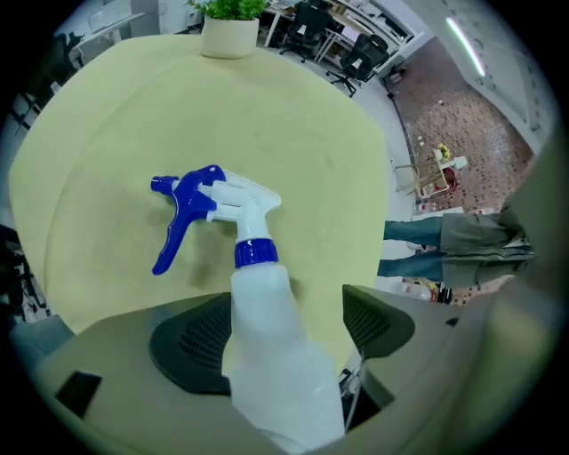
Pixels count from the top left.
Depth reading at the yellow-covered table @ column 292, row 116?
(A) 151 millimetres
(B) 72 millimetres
(A) 151 millimetres
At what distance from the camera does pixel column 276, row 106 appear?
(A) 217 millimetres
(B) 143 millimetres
(B) 143 millimetres
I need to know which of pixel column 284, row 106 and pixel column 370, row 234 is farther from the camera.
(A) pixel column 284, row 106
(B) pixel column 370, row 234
(B) pixel column 370, row 234
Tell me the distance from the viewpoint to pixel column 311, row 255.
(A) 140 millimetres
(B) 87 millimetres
(A) 140 millimetres
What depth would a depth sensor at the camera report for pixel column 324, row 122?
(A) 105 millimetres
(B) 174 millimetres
(B) 174 millimetres
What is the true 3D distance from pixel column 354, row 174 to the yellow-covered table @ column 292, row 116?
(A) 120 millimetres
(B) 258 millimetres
(A) 120 millimetres
